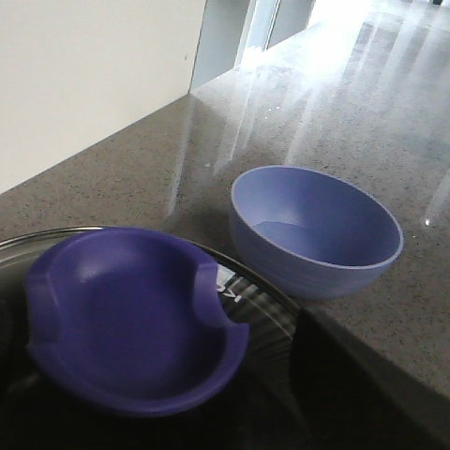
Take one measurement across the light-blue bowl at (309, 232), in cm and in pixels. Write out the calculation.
Physical size ≈ 14.4 cm
Edges: (236, 179), (376, 278)
Apparent size = √((376 − 236)² + (278 − 179)²) = 171 px
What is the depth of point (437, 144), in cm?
74.1
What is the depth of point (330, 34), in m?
1.259
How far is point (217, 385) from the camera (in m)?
0.106
